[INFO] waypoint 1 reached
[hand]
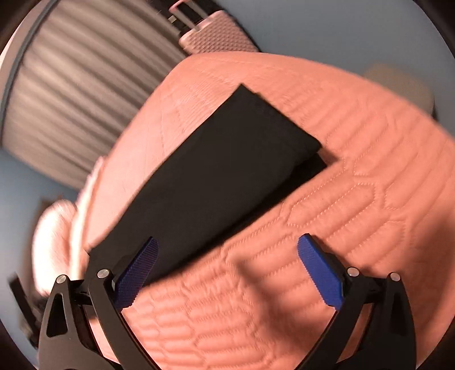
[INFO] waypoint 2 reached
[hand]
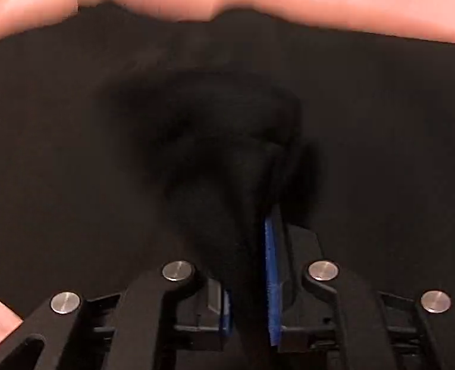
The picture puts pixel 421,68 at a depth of 0.18 m.
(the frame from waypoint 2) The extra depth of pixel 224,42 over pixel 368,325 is 0.16 m.
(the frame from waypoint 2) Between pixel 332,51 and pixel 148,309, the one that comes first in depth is pixel 148,309.
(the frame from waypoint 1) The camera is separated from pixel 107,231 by 0.47 m.
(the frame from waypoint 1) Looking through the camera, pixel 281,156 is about 0.18 m away.
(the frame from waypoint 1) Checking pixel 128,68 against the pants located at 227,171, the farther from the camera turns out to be pixel 128,68.
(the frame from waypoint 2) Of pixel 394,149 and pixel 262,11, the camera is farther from pixel 262,11.
